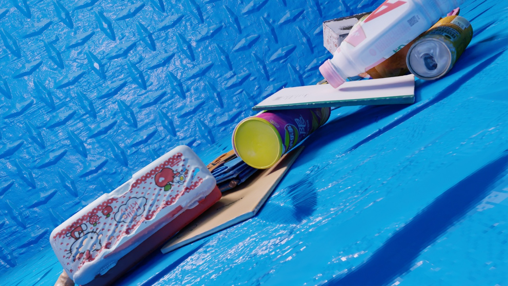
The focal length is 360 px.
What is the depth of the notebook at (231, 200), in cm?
49.2
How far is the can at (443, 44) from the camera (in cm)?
51.1
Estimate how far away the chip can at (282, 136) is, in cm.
56.6
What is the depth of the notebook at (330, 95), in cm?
52.9
